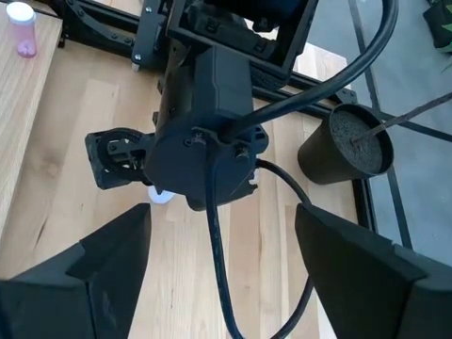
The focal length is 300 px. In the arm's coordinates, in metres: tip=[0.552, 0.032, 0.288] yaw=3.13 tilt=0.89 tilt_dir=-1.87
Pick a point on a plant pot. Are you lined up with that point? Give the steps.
Plant pot: at (336, 161)
Going straight down, the gripper lands at: (121, 291)
Gap right in the image ≈ 0.283 m
Gap up in the image ≈ 0.182 m
Image right, in the arm's axes = (cos(yaw), sin(yaw)) = (cos(3.13), sin(3.13)) = (-1.000, 0.012)
Image up, in the arm's axes = (-sin(yaw), cos(yaw)) = (-0.012, -1.000)
Move = gap right × image right + gap up × image up = 0.283 × (-1.000, 0.012) + 0.182 × (-0.012, -1.000) = (-0.285, -0.179) m
New position = tip + move = (0.552, 0.032) + (-0.285, -0.179) = (0.267, -0.147) m
Length of the move = √((-0.285)² + (-0.179)²) = 0.337 m
Lined up (within 0.02 m)? 0.337 ≥ 0.02, so no
